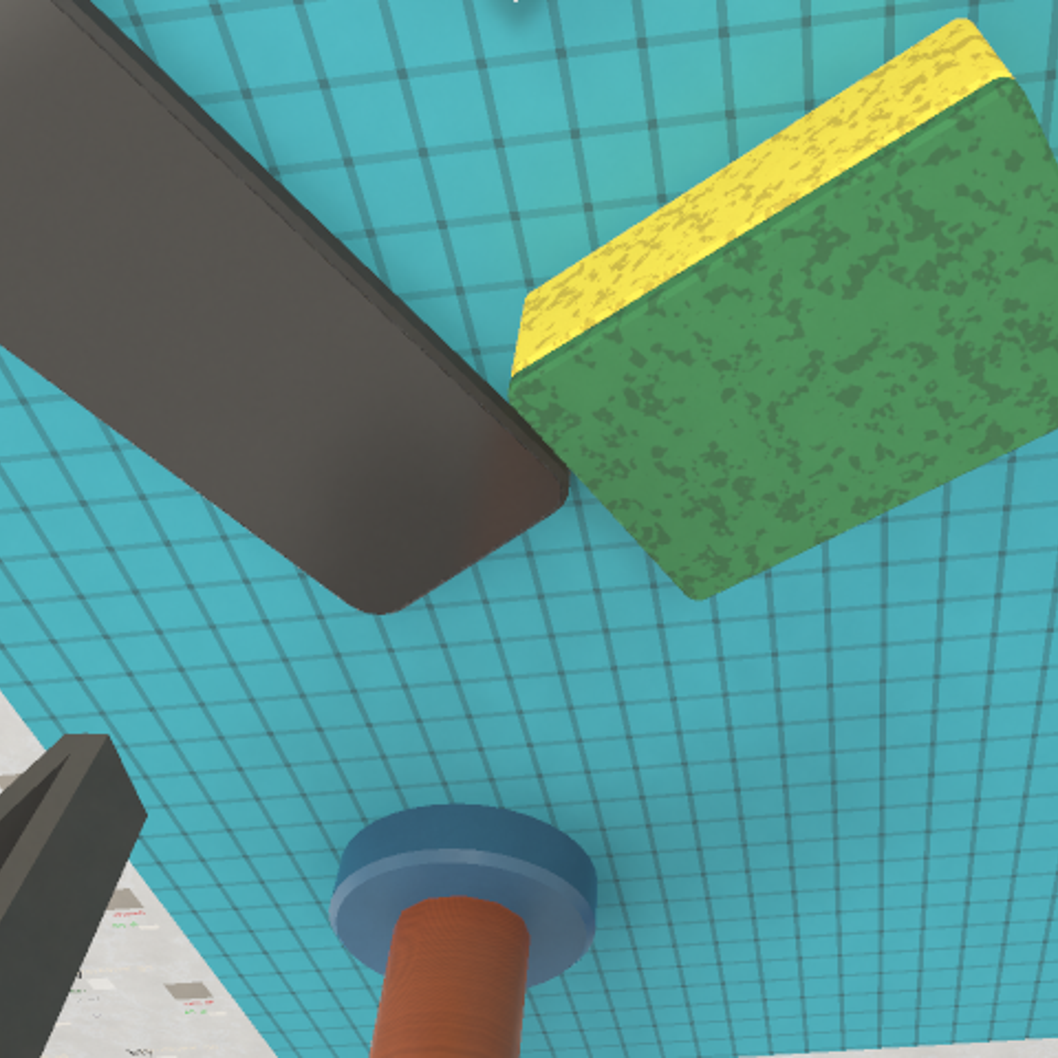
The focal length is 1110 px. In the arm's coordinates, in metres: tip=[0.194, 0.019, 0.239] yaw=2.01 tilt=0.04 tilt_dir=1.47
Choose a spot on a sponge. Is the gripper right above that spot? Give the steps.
Sponge: at (829, 322)
Where the gripper would land: (669, 138)
Gap right in the image ~ 0.030 m
Gap up in the image ~ -0.019 m
Image right, in the arm's axes = (cos(yaw), sin(yaw)) = (cos(2.01), sin(2.01)) = (-0.425, 0.905)
Image up, in the arm's axes = (-sin(yaw), cos(yaw)) = (-0.905, -0.425)
Move = gap right * image right + gap up * image up = 0.030 * (-0.425, 0.905) + (-0.019) * (-0.905, -0.425) = (0.004, 0.035) m
New position = tip + move = (0.194, 0.019) + (0.004, 0.035) = (0.198, 0.054) m
Distance to move = sqrt(0.004**2 + 0.035**2) = 0.035 m
Lined up (within 0.02 m)? 0.035 >= 0.02, so no
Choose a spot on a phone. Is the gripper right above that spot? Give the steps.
Phone: at (221, 316)
Where the gripper would land: (669, 138)
Gap right in the image ~ -0.096 m
Gap up in the image ~ -0.035 m
Image right, in the arm's axes = (cos(yaw), sin(yaw)) = (cos(2.01), sin(2.01)) = (-0.425, 0.905)
Image up, in the arm's axes = (-sin(yaw), cos(yaw)) = (-0.905, -0.425)
Move = gap right * image right + gap up * image up = -0.096 * (-0.425, 0.905) + (-0.035) * (-0.905, -0.425) = (0.072, -0.072) m
New position = tip + move = (0.194, 0.019) + (0.072, -0.072) = (0.266, -0.053) m
Distance to move = sqrt(0.072**2 + (-0.072)**2) = 0.102 m
Lined up (within 0.02 m)? 0.102 >= 0.02, so no
